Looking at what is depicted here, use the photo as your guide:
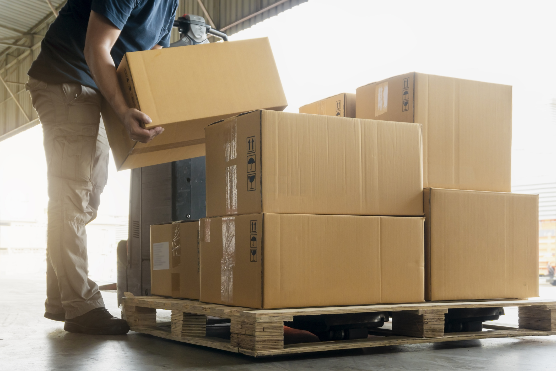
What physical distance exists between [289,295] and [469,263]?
2.75 ft

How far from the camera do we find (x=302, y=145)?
182 cm

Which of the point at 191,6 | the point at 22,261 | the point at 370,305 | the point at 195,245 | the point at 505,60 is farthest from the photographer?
the point at 22,261

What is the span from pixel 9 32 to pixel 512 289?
16006 millimetres

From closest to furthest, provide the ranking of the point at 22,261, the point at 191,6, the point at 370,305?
the point at 370,305
the point at 191,6
the point at 22,261

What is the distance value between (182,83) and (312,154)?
1.89 ft

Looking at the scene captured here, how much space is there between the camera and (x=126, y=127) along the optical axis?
1.90 m

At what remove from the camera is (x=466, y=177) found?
2.19 metres

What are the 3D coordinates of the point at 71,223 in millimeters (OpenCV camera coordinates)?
(-914, 170, 2227)

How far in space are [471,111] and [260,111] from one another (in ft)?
3.40

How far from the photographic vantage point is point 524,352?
1.88 m

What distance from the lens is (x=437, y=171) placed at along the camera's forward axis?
2.14 m

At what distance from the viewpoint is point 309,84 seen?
6.79 metres

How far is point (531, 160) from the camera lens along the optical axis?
8461 mm

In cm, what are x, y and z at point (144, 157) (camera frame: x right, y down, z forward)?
(-61, -13, 229)

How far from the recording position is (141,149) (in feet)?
7.06

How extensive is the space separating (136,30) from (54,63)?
1.31 feet

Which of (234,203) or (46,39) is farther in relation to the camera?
(46,39)

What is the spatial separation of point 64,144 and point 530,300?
2158mm

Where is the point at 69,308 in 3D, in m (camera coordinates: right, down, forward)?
(-0.91, 0.54, 2.21)

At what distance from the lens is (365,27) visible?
597 centimetres

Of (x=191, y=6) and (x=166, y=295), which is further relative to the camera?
(x=191, y=6)

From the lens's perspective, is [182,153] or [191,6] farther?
[191,6]
